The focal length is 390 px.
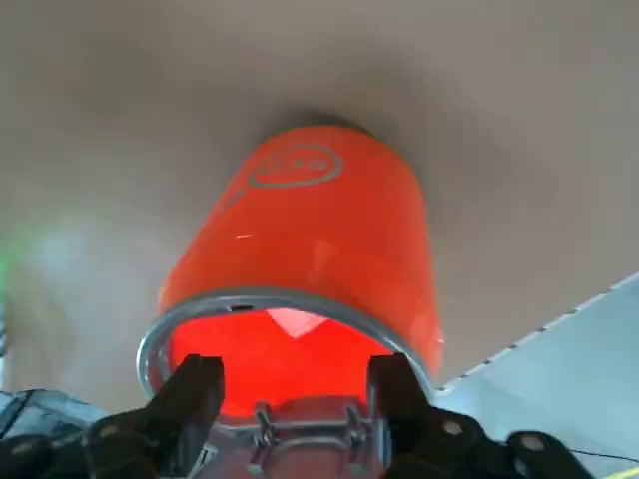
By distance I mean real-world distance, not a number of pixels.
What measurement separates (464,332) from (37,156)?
0.491m

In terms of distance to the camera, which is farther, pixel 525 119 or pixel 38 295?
pixel 38 295

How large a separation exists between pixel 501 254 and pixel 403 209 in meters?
0.178

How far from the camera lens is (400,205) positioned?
257mm

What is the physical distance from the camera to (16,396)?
1.829 meters

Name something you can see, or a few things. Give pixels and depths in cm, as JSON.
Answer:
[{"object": "orange bin", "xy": [311, 250], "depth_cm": 18.6}]

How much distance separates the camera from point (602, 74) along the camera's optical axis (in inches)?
11.02

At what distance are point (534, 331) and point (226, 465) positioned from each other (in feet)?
1.179

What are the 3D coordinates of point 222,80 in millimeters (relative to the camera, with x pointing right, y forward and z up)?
(-82, 314, 134)

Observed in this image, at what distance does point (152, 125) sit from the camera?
34.4 centimetres

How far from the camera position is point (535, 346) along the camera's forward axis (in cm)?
144.7

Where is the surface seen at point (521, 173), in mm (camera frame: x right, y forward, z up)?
(171, 329, 61)

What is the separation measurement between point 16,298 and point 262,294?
0.512 m

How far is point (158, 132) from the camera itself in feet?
1.140

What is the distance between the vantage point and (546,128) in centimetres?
30.6

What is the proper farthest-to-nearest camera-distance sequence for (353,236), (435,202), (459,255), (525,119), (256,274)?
1. (459,255)
2. (435,202)
3. (525,119)
4. (353,236)
5. (256,274)

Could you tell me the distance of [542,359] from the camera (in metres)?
1.483

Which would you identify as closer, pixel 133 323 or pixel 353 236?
pixel 353 236
